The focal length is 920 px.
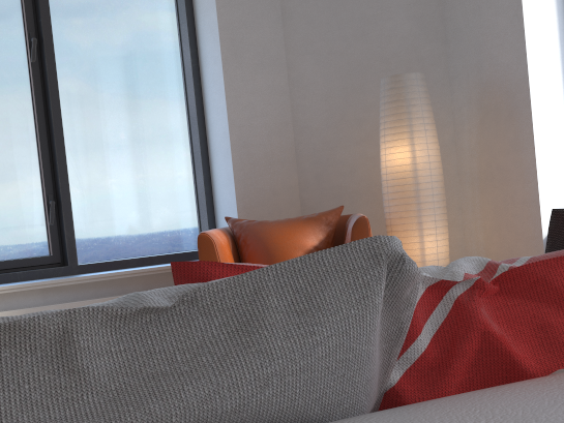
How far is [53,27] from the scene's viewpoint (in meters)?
5.66

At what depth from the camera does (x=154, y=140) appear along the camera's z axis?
5.94 m

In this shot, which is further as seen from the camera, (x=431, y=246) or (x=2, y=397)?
(x=431, y=246)

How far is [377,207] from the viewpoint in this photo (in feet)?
18.9

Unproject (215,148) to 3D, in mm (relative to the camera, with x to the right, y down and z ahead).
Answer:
(-425, -401, 5869)

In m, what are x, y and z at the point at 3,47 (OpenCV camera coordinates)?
(-1.68, -0.99, 5.51)

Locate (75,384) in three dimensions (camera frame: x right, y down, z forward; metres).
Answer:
(-0.13, 0.11, 0.57)

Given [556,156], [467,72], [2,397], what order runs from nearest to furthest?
[2,397] → [556,156] → [467,72]

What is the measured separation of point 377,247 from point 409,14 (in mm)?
5188

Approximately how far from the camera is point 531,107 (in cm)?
503

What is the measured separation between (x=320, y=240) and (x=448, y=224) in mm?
1026

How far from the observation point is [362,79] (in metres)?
5.75

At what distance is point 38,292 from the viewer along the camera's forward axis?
5.22 metres

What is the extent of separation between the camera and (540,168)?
5.04m

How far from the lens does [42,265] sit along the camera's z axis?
5.53m

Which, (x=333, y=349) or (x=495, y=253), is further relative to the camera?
(x=495, y=253)

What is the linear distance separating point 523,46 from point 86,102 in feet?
8.56

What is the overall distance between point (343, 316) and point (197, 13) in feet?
18.0

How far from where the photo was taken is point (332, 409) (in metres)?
0.64

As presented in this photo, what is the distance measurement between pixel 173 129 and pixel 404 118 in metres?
1.61

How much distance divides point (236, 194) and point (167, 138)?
2.20 ft

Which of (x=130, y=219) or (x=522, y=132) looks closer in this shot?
(x=522, y=132)

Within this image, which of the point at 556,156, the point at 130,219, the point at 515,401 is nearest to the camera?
the point at 515,401
